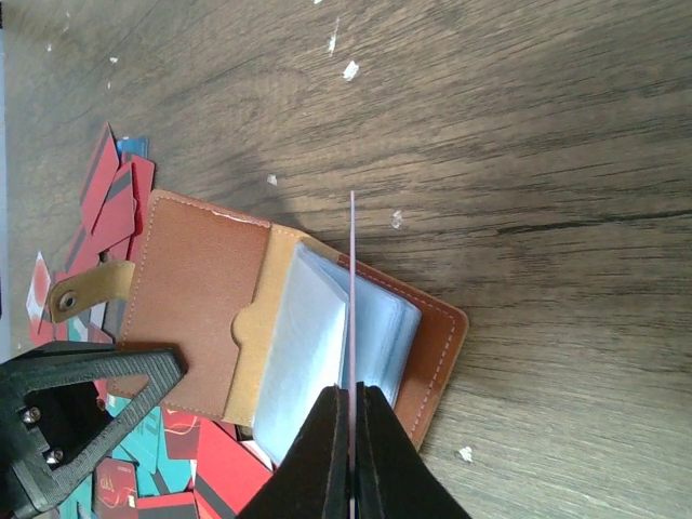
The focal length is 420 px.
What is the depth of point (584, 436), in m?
0.118
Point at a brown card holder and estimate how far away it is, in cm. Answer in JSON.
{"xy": [202, 294], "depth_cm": 19.5}
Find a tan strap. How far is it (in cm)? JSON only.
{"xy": [106, 281], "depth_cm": 20.4}
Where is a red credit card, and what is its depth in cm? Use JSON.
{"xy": [181, 426], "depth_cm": 26.5}
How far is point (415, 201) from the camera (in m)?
0.154
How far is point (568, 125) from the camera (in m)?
0.120
